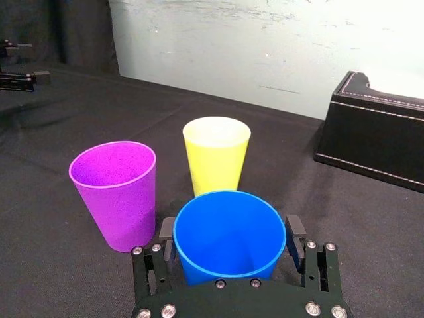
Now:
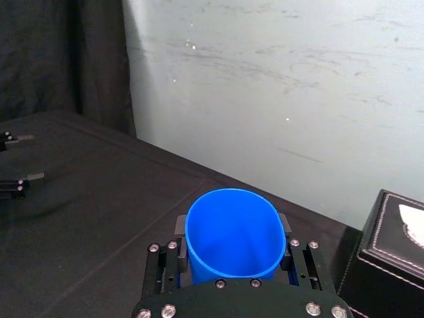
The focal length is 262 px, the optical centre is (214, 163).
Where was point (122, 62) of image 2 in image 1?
[103, 11]
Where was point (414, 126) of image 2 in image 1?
[378, 44]
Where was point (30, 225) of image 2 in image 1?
[38, 130]
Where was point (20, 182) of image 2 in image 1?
[28, 75]
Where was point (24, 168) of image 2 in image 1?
[20, 98]
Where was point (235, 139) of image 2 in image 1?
[219, 83]
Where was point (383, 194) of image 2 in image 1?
[350, 73]
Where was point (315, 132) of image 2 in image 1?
[292, 63]
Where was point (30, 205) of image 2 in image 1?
[34, 119]
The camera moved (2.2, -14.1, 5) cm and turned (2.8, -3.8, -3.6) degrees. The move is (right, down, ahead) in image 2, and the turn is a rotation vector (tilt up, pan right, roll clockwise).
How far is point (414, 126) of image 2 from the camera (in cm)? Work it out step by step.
In image 1: (378, 44)
Lens distortion: small
Corrected for the turn = (378, 44) rotated by (-2.8, 3.8, 3.6) degrees = (407, 65)
Disparity in y = 65 - 126 = -61 px
Pixels from centre = 65 - 163 = -98 px
Depth = (focal length * move down - pixels from centre * move ahead) / disparity = (262 * (-14.1) - (-98) * 5) / (-61) = (-3694.2 - (-490)) / (-61) = -3204.2 / (-61) = 52.5 cm
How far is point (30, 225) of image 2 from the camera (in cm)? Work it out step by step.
In image 1: (38, 130)
Lens distortion: small
Corrected for the turn = (38, 130) rotated by (-2.8, 3.8, 3.6) degrees = (65, 134)
Disparity in y = 134 - 225 = -91 px
Pixels from centre = 134 - 163 = -29 px
Depth = (focal length * move down - pixels from centre * move ahead) / disparity = (262 * (-14.1) - (-29) * 5) / (-91) = (-3694.2 - (-145)) / (-91) = -3549.2 / (-91) = 39.0 cm
